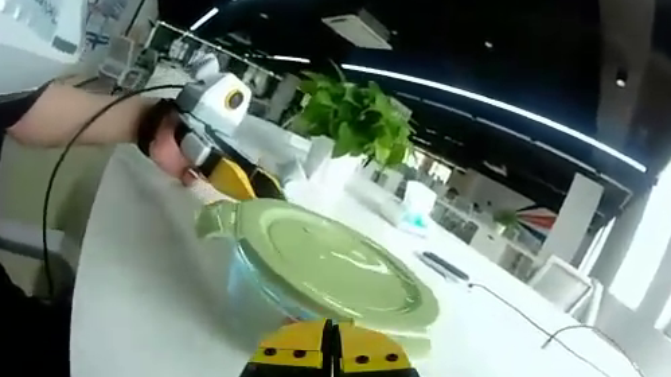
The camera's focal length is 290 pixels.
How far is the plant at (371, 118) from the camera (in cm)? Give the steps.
Actual size ≈ 27.8 cm
Edge pixels: (305, 106), (410, 125)
Size in pixels = √((410 - 305)² + (125 - 106)²) = 107 px
Depth = focal length × actual size / size in pixels = 290 × 27.8 / 107 = 75.3 cm
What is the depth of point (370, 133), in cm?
69.6
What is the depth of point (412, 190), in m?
0.787
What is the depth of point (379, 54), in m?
4.525
